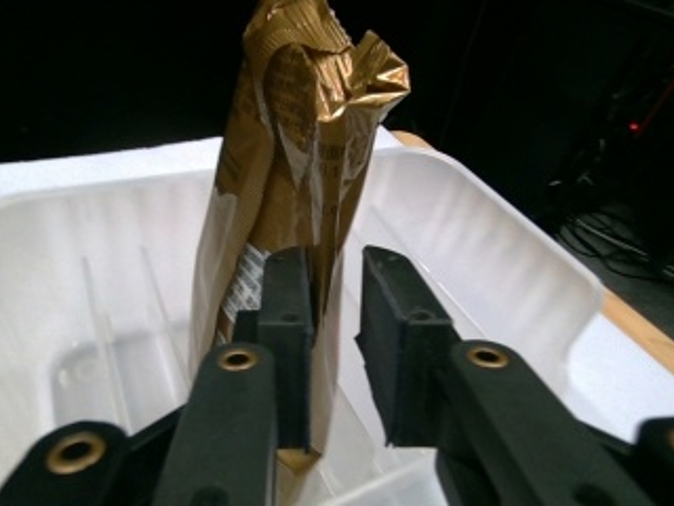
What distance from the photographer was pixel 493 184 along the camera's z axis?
1.60m

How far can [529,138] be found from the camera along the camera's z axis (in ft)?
4.80

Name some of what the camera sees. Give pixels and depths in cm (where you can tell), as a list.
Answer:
- gold foil bag (302, 159)
- bin (481, 230): 25.0 cm

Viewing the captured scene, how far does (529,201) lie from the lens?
1551 mm

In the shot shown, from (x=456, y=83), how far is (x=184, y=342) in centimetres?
131.1

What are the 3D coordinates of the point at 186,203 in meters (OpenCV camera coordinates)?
(-0.071, -0.023, 0.210)

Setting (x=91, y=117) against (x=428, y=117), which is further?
(x=428, y=117)

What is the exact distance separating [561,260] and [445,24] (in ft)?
3.88

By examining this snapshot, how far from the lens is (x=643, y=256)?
1638 millimetres

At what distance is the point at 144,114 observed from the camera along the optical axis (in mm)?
1148

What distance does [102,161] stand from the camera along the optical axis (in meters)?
0.35

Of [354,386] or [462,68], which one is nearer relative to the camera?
[354,386]

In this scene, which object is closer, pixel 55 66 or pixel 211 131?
pixel 55 66

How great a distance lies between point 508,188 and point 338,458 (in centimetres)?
150.6

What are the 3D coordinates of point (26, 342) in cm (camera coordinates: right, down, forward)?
(-14.0, 4.0, 19.3)

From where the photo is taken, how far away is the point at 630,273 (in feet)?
5.24

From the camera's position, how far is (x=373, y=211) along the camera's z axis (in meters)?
0.28

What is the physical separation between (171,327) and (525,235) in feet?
0.62
